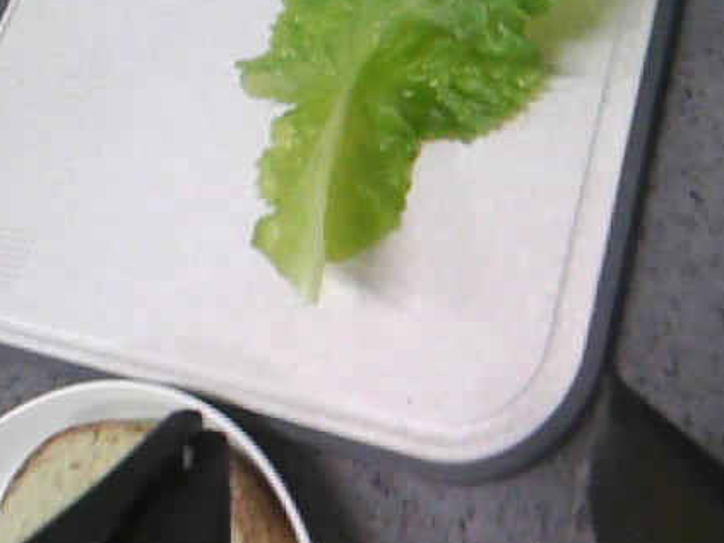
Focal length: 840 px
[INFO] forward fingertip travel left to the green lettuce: 18.2 cm
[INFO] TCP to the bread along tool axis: 11.1 cm
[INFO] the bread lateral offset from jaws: Left: 9.4 cm
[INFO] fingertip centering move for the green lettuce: Left: 0.1 cm; up: 3.1 cm
